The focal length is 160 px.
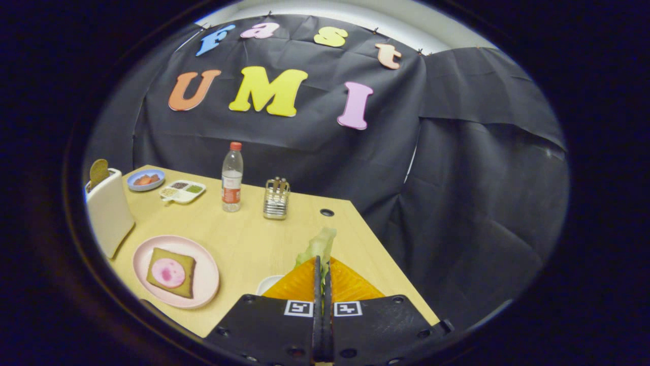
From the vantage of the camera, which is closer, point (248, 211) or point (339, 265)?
point (339, 265)

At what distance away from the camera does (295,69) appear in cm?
64.1

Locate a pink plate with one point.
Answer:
[202, 284]

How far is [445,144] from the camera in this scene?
0.687 m

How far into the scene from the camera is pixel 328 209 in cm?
66.9

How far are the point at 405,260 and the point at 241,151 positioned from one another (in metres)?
1.130

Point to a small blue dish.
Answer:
[145, 180]

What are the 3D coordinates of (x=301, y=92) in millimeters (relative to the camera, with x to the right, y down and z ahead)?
(-143, -551, 707)

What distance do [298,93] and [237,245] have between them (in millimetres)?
806

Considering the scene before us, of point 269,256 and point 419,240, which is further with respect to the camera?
point 419,240

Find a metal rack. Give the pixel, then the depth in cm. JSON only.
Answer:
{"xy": [277, 199], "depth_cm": 47.9}

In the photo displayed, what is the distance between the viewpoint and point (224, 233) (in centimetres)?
34.2

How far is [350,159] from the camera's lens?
0.894m

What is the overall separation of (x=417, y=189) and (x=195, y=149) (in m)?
1.259

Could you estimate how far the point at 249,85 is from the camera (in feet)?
2.010

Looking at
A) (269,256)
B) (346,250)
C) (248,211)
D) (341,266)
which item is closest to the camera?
(341,266)

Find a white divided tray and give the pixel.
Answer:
(183, 191)

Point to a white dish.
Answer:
(266, 284)

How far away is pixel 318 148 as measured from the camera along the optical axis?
828 mm

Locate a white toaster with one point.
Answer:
[109,211]

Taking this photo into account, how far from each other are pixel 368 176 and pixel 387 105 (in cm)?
50.8

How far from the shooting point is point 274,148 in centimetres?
77.0

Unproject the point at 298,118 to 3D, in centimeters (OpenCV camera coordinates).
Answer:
(-15.6, -38.8, 75.4)
